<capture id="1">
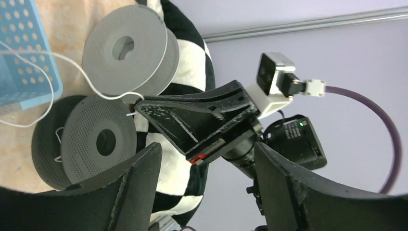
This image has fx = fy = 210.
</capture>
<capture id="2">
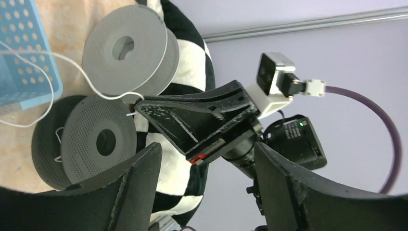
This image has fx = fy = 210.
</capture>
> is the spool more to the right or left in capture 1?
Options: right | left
left
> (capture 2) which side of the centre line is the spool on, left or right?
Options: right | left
left
